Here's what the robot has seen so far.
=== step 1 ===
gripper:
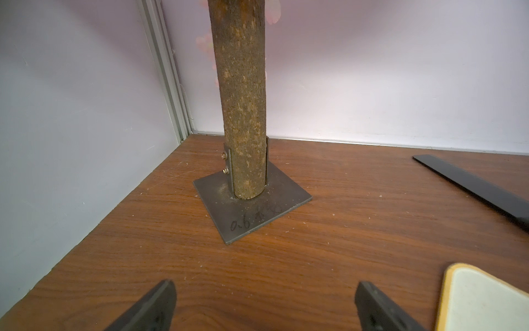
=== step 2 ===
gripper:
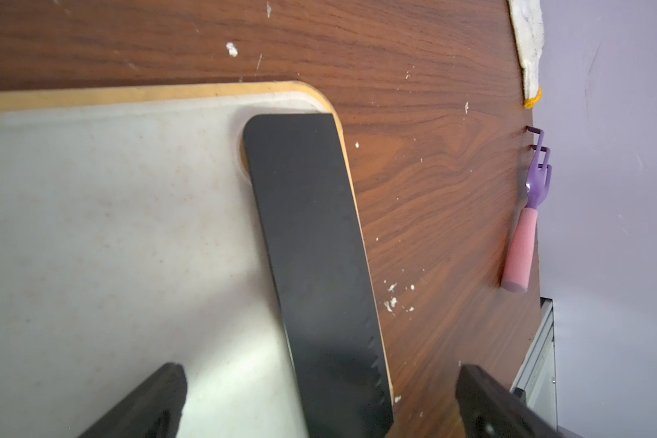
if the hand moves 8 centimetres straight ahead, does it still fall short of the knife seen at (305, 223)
No.
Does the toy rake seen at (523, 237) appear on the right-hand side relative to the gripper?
Yes.
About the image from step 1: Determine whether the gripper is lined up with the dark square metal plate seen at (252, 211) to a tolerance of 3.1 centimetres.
No.
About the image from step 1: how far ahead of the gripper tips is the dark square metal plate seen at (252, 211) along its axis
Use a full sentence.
The dark square metal plate seen at (252, 211) lies ahead of the gripper tips, along the gripper axis, by 14.1 centimetres.
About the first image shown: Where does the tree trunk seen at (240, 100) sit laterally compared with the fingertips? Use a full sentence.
I need to move sideways to line up with the tree trunk seen at (240, 100), and the move is 2.5 centimetres to the left.
